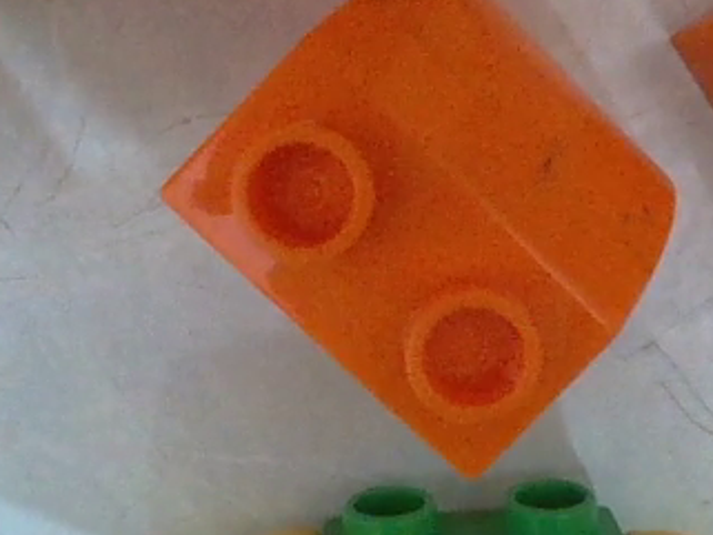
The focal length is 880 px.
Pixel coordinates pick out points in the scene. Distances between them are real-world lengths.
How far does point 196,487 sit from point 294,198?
0.05 metres

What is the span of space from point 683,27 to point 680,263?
2.5cm

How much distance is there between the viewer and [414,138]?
0.06 meters

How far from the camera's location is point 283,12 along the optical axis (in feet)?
0.29

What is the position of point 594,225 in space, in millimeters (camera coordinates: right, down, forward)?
(18, -3, 65)

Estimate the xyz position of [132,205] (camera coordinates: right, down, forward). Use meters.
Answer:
(-0.023, -0.006, 0.093)

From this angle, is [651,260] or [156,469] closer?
[651,260]

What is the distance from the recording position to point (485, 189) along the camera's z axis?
0.06m

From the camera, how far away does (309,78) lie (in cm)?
6.1

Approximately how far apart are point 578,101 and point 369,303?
0.96 inches

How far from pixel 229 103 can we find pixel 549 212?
0.04m

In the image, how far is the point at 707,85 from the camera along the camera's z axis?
0.09m

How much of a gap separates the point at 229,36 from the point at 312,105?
1.28 inches

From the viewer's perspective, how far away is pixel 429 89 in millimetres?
63

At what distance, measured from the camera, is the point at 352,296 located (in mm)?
63

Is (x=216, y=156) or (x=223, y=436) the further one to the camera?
(x=223, y=436)

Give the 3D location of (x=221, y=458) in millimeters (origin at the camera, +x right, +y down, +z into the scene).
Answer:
(-14, 20, 96)

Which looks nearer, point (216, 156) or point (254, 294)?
point (216, 156)

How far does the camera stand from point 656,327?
0.298 feet

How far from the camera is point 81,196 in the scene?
0.09 meters
